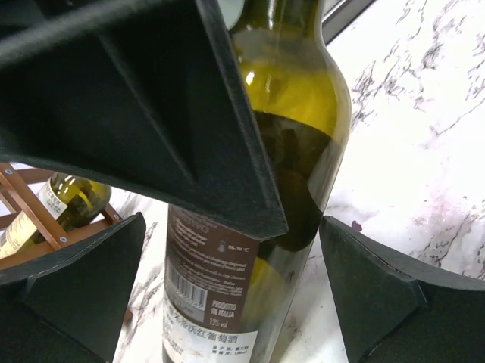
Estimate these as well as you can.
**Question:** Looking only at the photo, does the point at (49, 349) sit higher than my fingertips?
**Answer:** no

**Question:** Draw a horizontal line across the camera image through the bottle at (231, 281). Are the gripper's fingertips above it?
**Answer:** yes

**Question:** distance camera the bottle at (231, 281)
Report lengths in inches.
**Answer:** 5 in

